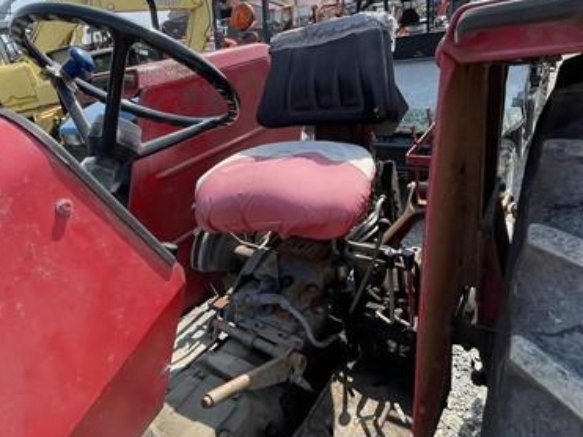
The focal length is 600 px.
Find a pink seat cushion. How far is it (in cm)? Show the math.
Position in the image: (288, 190)
Edge pixels: (195, 200), (371, 181)
Size in the image = sqrt((371 - 195)^2 + (200 - 181)^2) = 177 px
Real size: about 41.1 cm
Depth = focal length * real size / size in the image = 600 * 41.1 / 177 = 139.3 cm
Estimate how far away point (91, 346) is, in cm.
90.0
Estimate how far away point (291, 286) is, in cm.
158.5
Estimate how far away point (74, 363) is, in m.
0.876
